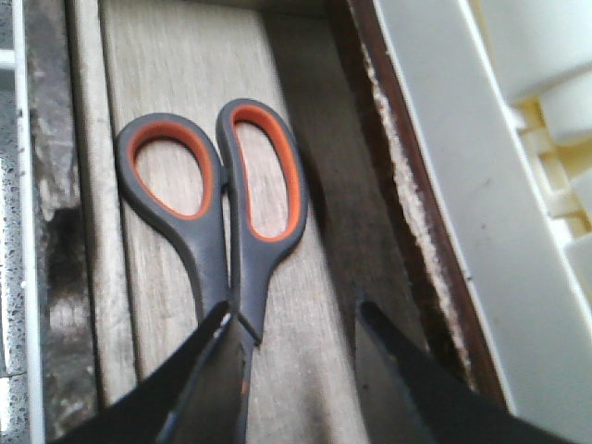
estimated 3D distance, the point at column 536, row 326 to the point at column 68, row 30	5.9 inches
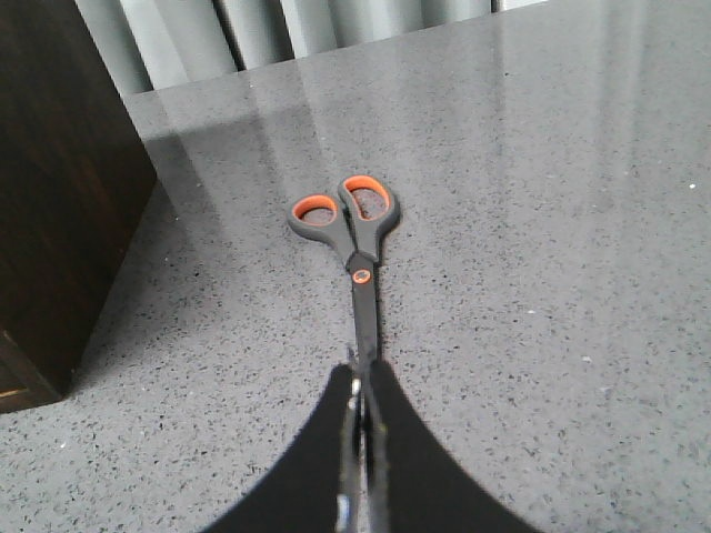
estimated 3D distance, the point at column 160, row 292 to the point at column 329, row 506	12.8 inches
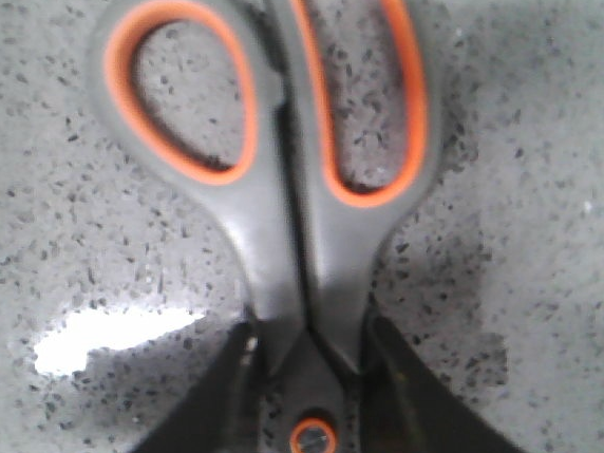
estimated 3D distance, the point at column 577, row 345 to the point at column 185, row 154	4.3 inches
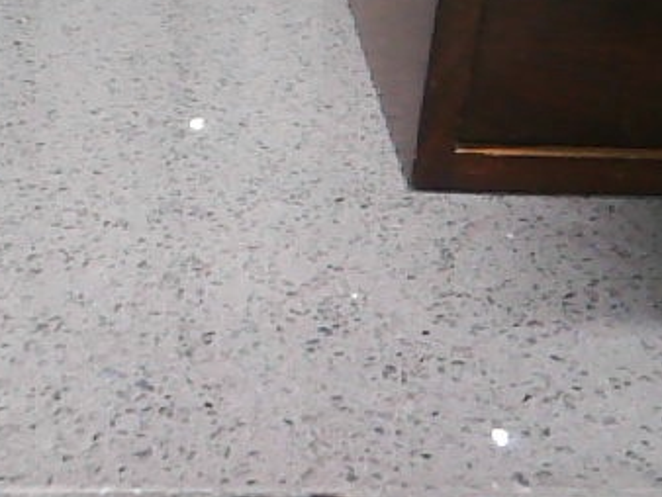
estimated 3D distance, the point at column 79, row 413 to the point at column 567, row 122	6.3 inches
